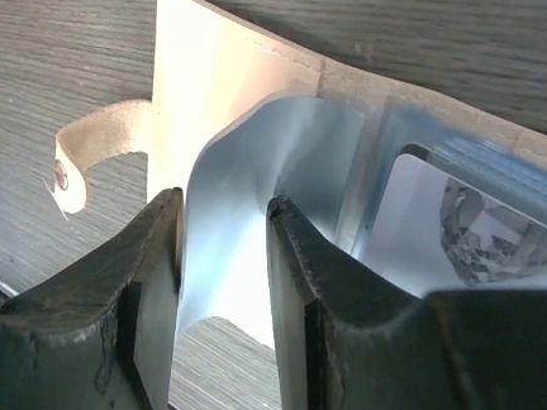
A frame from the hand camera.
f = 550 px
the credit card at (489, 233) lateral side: right
